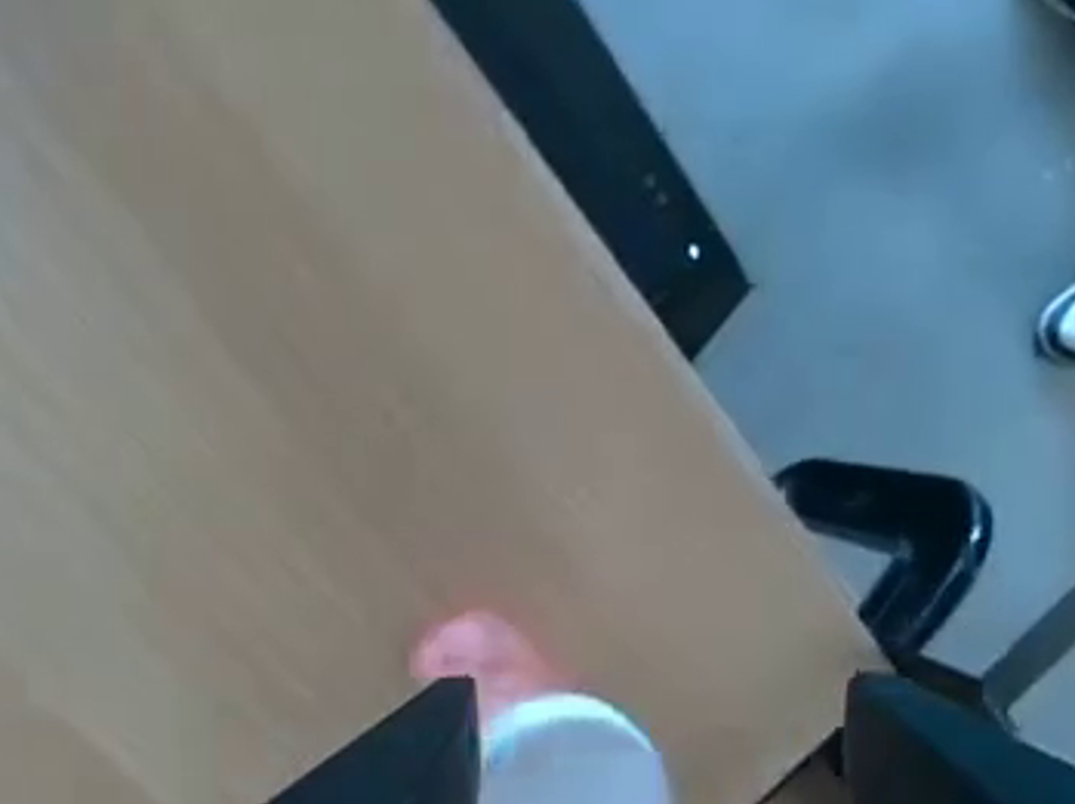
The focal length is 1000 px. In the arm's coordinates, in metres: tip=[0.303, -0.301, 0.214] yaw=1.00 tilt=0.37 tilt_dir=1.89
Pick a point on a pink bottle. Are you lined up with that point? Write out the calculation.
Pink bottle: pixel (540, 780)
Going straight down, the gripper lands at: (550, 616)
Gap right in the picture ≈ -0.014 m
Gap up in the picture ≈ -0.009 m
Picture right, in the arm's axes = (cos(yaw), sin(yaw)) = (cos(1.00), sin(1.00)) = (0.540, 0.841)
Picture up, in the arm's axes = (-sin(yaw), cos(yaw)) = (-0.841, 0.540)
Move = gap right × picture right + gap up × picture up = -0.014 × (0.540, 0.841) + (-0.009) × (-0.841, 0.540) = (0.000, -0.017) m
Target = tip + move = (0.303, -0.301) + (0.000, -0.017) = (0.303, -0.318) m
Length of the move = √(0.000² + (-0.017)²) = 0.017 m
Lined up (within 0.02 m)? 0.017 < 0.02, so yes
